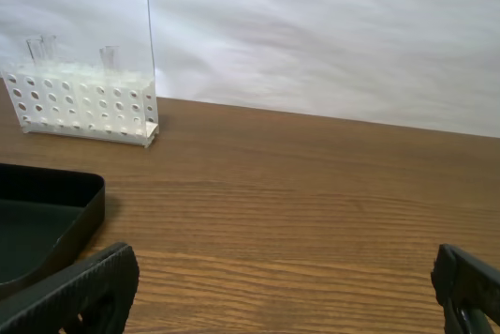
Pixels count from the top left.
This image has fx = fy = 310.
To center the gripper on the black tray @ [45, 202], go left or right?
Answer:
That's left.
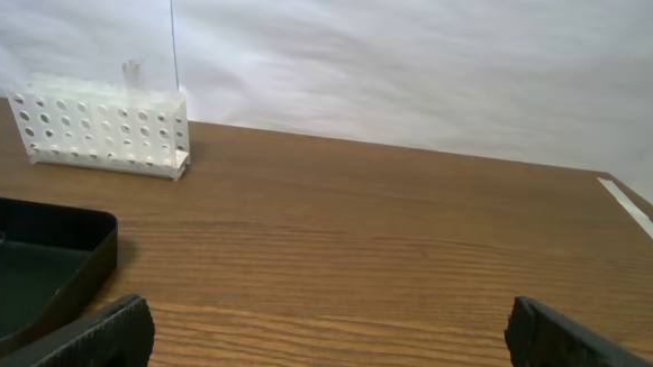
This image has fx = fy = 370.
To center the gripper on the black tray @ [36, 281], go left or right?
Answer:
That's left.
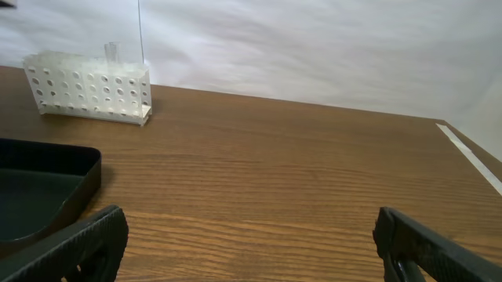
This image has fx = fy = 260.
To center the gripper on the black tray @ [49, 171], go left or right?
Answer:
That's left.
